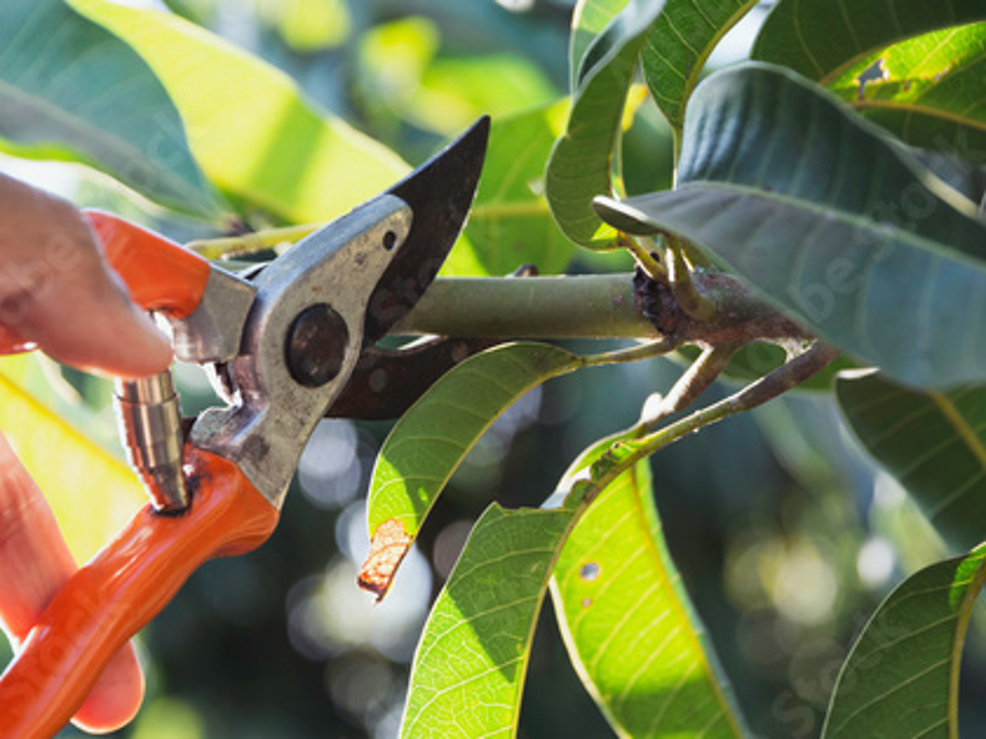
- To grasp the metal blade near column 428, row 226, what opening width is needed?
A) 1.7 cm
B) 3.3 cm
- A
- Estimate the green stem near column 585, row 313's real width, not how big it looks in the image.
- 1.2 cm
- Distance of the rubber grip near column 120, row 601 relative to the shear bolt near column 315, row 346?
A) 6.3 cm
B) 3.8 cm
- A
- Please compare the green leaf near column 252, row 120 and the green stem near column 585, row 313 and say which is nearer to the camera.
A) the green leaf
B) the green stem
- B
